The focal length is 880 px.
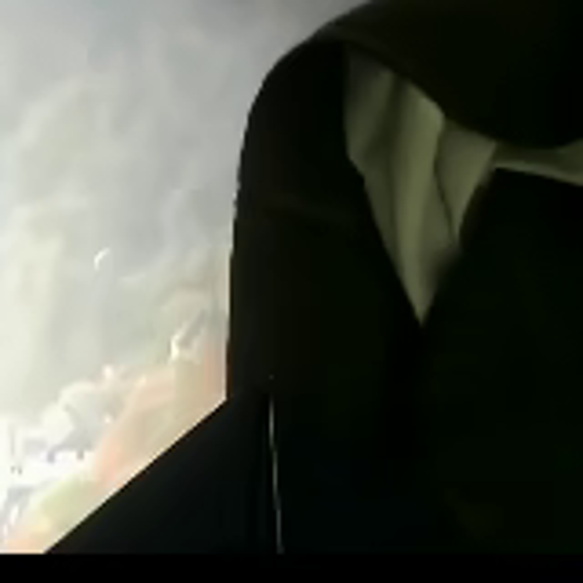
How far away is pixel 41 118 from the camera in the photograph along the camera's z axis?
0.27 metres

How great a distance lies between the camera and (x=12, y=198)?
268 millimetres

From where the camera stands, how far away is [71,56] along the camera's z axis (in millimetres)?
271

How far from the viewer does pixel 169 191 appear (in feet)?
0.92

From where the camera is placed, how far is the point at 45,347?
0.27m
